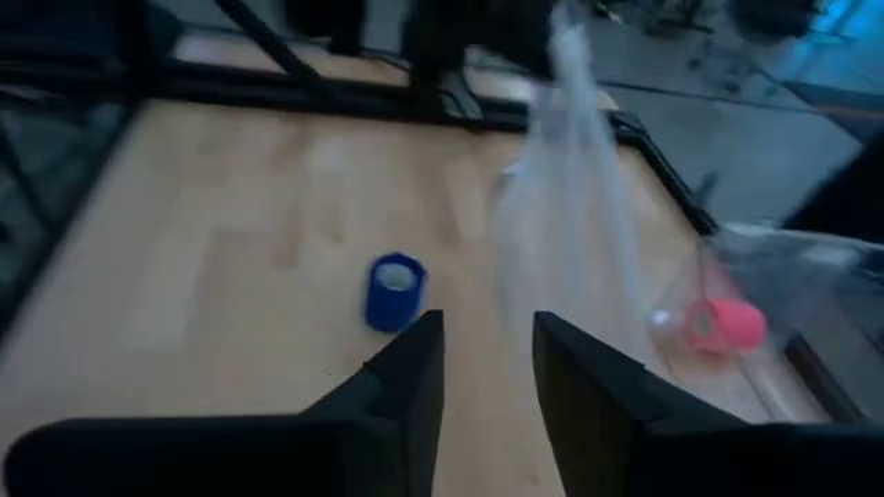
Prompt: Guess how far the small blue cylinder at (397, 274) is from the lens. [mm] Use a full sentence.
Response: The camera sees the small blue cylinder at (397, 274) at a depth of 396 mm.

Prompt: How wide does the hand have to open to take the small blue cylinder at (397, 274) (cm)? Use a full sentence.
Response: The estimated width of the small blue cylinder at (397, 274) is 4.6 cm.

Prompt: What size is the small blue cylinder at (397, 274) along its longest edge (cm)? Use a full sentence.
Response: The true length of the small blue cylinder at (397, 274), not its pixel size, is 7.0 cm.

